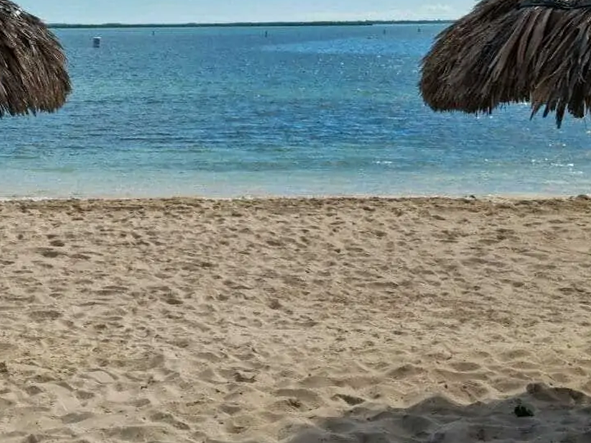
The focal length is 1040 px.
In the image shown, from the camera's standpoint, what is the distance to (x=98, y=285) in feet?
25.6

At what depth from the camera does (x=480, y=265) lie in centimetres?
919

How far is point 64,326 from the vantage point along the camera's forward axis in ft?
21.6

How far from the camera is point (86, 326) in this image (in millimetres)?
6600

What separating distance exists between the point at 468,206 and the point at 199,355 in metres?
6.93

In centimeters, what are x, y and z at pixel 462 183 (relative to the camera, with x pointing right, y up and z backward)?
(275, 68, -1840)

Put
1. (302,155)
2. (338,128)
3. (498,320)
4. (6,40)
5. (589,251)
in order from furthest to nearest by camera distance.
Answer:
(338,128) > (302,155) > (589,251) > (498,320) > (6,40)

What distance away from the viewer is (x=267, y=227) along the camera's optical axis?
34.5 feet

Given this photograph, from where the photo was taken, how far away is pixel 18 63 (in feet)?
16.4

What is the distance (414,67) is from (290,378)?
2746 inches

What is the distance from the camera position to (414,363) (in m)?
5.94

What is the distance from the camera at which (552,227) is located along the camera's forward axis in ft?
35.9

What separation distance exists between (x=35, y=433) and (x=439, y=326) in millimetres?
3293

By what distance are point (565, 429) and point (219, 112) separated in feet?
102

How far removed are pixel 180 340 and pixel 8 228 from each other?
4.38 m

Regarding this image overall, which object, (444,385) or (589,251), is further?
(589,251)

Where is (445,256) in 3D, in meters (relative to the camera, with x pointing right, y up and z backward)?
(1.26, -0.28, -9.48)

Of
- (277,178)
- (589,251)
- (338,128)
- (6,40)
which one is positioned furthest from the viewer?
(338,128)

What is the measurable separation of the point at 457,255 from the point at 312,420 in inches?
187

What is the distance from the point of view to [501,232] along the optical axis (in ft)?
35.0

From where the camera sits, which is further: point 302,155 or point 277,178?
point 302,155

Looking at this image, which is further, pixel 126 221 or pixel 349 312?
pixel 126 221

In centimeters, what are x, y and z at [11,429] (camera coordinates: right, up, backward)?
(-127, -94, -463)
